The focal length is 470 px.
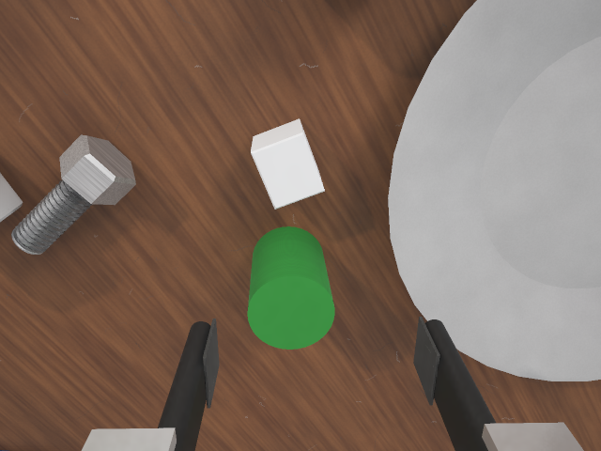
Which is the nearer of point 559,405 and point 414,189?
point 414,189

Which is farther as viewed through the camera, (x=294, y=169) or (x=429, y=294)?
(x=429, y=294)

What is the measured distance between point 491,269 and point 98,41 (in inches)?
8.08

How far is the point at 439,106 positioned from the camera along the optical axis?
0.618 feet

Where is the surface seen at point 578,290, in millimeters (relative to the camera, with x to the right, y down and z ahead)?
(145, 34, 243)

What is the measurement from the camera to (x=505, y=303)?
23.7cm

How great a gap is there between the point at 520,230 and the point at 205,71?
0.540 ft

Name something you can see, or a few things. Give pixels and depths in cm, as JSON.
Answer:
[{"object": "cylinder", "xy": [289, 289], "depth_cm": 18.3}, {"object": "block", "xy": [286, 163], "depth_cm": 18.3}, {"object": "bolt", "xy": [84, 182], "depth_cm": 18.5}]

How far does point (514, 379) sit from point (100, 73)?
268mm

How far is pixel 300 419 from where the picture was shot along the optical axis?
0.902ft

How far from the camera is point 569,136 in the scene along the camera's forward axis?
20.9 cm

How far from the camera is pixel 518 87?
19.8cm

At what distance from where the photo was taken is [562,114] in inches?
8.07

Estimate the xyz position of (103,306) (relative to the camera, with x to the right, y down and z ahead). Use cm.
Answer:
(-10.0, 4.1, 23.7)

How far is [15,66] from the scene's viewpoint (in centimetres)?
18.9

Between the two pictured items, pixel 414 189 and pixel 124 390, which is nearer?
pixel 414 189

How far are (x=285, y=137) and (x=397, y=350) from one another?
14.2 centimetres

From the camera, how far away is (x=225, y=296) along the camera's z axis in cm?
23.8
